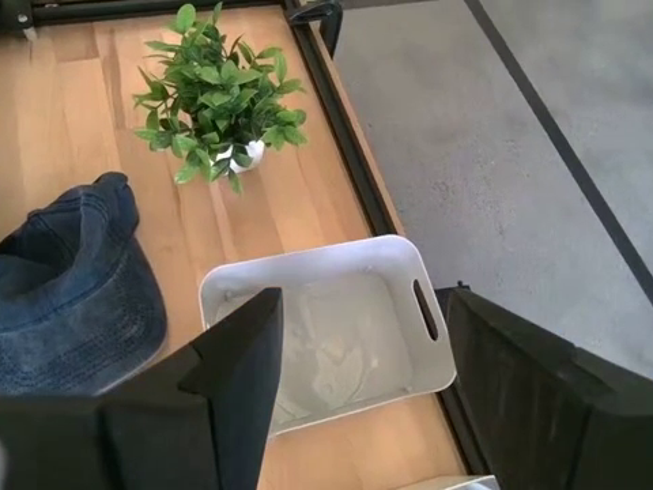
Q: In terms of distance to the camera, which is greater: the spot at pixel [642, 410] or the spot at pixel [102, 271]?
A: The spot at pixel [102, 271].
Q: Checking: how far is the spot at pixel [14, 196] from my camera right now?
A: The spot at pixel [14, 196] sits about 43.2 cm away.
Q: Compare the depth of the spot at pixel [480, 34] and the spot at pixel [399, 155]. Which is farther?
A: I think the spot at pixel [480, 34].
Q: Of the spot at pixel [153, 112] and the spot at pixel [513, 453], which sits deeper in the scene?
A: I'd go with the spot at pixel [153, 112].
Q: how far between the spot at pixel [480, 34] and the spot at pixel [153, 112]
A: Straight line: 193.4 cm.
